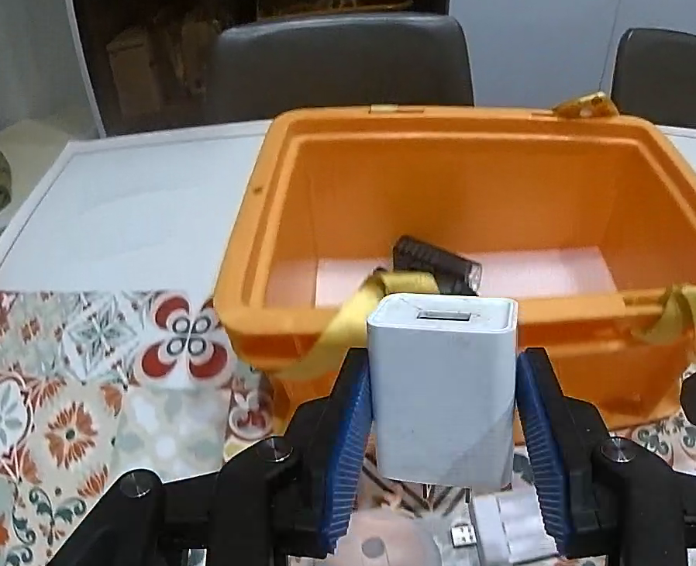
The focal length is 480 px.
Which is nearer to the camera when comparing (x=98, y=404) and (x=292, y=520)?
(x=292, y=520)

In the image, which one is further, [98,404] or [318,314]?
[98,404]

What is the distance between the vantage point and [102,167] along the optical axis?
1.907 feet

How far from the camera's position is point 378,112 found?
32.1cm

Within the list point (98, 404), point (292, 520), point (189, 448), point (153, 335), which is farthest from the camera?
point (153, 335)

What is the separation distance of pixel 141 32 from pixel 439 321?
124.5 cm

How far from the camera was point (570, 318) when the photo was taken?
19.1cm

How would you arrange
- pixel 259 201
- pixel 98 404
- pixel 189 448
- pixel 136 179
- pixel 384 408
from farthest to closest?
pixel 136 179, pixel 98 404, pixel 189 448, pixel 259 201, pixel 384 408

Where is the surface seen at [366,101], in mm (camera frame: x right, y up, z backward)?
(20, 253, -636)

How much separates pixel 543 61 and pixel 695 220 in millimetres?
813

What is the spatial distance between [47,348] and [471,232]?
404mm

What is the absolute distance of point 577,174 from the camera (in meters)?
0.34

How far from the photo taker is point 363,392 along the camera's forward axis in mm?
108

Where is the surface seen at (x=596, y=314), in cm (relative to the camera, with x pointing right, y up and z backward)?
(10.8, -1.6, -19.0)

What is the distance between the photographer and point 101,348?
38.1cm

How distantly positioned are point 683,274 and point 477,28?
0.78 meters

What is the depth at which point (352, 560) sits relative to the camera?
0.23 m

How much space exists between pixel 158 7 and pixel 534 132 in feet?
3.72

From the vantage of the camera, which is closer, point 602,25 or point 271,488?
point 271,488

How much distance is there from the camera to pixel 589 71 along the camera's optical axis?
2.977 ft

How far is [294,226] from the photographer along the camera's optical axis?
0.31 meters

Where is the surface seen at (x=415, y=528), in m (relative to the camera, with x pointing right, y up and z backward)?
(0.032, -0.140, -0.245)

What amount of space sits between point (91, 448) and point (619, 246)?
459 millimetres
